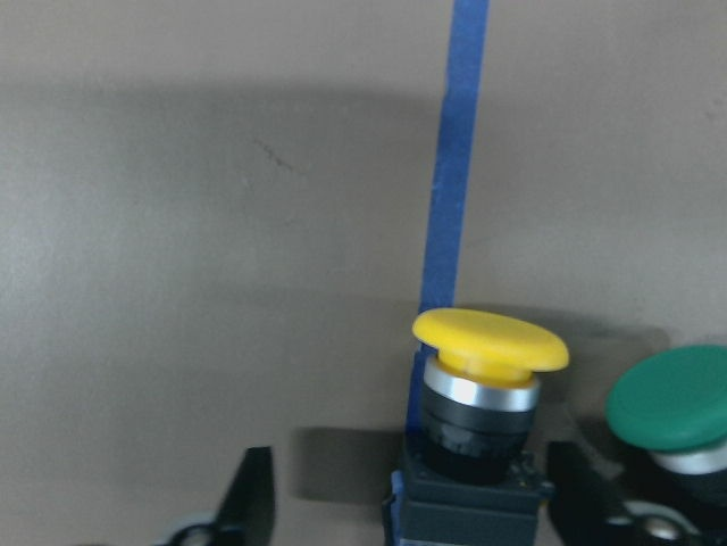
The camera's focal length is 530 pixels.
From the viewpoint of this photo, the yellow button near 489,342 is 5.0 in away.
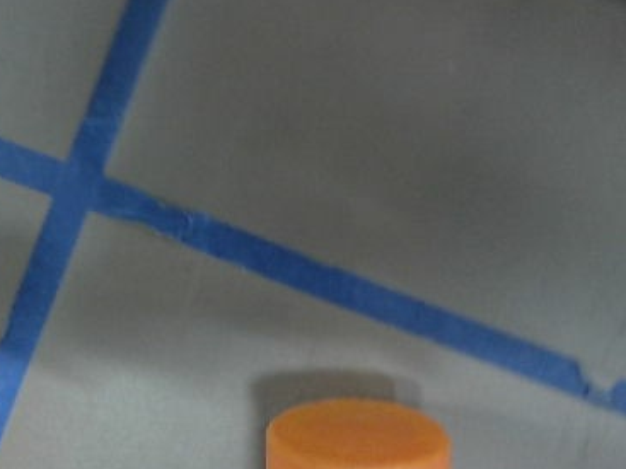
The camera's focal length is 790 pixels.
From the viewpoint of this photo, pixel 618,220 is 8.9 in away.
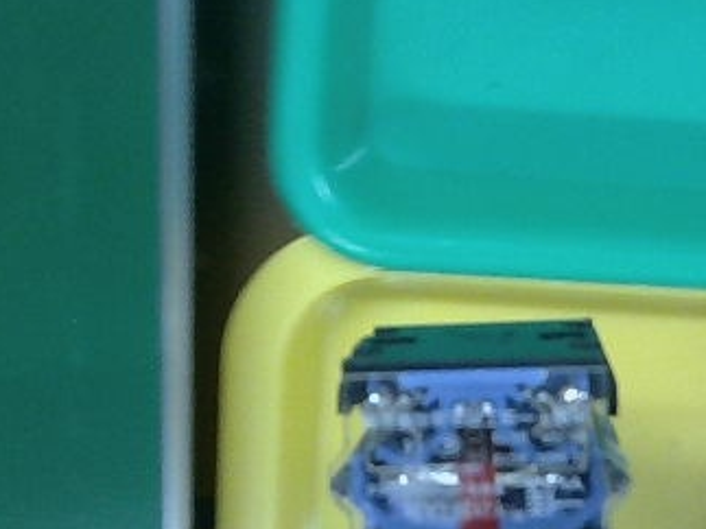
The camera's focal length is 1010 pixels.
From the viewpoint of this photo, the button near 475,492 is 4.5 in away.
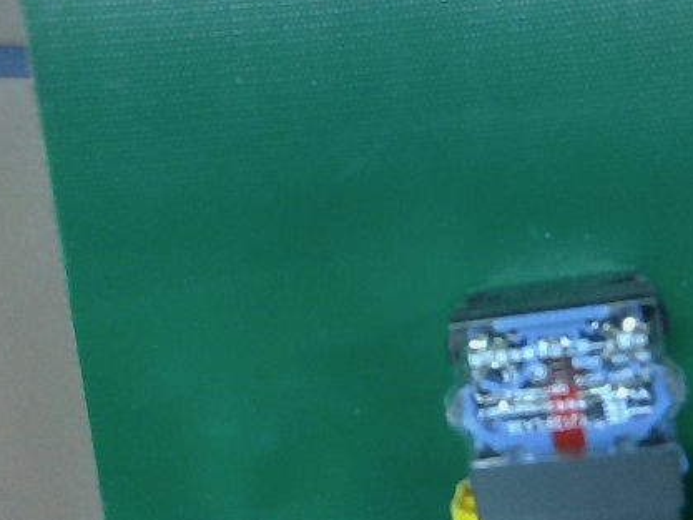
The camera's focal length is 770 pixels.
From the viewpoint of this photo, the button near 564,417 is 4.9 in away.
